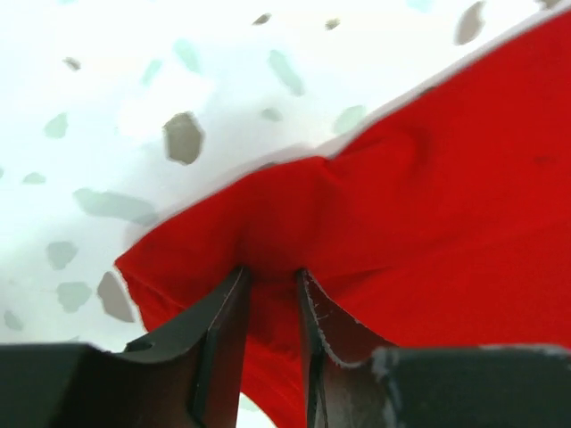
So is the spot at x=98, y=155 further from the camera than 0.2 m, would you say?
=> no
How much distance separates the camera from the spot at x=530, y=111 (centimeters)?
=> about 12.9 cm
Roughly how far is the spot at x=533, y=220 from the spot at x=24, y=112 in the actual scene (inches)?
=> about 7.9 in
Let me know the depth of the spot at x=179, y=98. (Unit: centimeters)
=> about 12.1 cm
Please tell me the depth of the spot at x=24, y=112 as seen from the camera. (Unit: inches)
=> about 4.7 in
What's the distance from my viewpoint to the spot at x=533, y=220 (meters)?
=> about 0.147 m
